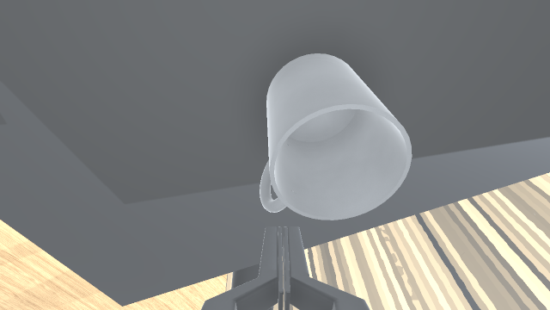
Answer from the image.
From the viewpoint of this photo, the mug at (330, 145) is 28.5 cm away.
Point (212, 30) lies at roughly 23.8 cm from the camera.
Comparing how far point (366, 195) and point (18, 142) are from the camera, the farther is point (18, 142).
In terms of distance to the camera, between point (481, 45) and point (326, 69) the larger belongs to point (481, 45).
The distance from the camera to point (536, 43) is 25.6 cm.
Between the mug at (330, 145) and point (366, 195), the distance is 8.3 cm.
